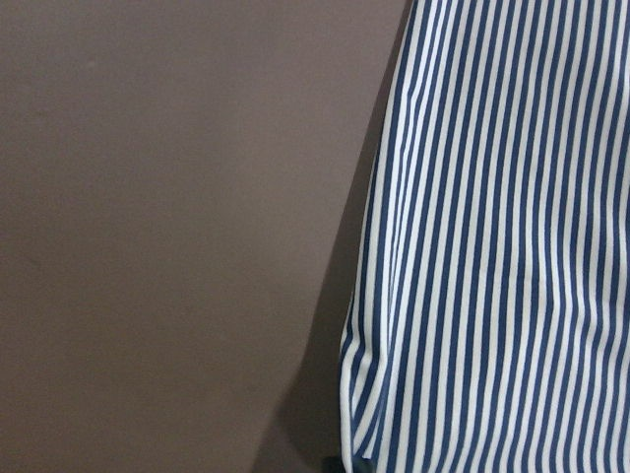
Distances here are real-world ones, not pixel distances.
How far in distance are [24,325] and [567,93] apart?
268 millimetres

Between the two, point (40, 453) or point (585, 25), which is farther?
point (585, 25)

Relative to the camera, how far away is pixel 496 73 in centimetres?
21.7

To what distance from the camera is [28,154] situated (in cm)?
20.4

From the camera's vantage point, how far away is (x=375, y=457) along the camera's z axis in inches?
7.36

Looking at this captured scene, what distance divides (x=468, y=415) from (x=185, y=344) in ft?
0.407

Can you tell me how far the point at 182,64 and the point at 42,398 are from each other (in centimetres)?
15.8

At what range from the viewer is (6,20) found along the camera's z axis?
212 millimetres

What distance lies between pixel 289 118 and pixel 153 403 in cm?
13.8

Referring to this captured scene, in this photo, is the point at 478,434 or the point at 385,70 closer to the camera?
the point at 478,434

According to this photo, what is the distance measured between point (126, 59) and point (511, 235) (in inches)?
7.66

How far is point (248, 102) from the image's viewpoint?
0.211m

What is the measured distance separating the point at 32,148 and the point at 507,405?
0.780ft

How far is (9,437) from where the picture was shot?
7.43 inches

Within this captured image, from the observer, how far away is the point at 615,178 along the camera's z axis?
21.5 centimetres

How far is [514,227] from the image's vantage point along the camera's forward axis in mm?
210

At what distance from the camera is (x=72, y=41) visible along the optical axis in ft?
0.695

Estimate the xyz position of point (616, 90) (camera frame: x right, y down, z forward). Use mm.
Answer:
(143, -71, 216)

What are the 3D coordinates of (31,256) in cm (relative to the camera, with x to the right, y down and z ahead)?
(-12.3, 0.8, 19.8)

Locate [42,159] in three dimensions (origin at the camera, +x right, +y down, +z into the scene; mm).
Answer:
(-122, -36, 204)

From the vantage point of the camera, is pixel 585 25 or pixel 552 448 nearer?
pixel 552 448
